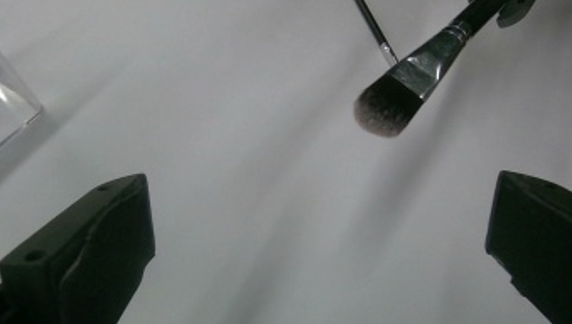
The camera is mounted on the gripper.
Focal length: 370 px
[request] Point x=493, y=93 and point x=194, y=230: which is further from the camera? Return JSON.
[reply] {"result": "point x=493, y=93"}
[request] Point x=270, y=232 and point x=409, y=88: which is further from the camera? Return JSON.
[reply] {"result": "point x=270, y=232"}
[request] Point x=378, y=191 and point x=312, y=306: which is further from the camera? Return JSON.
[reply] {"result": "point x=378, y=191"}
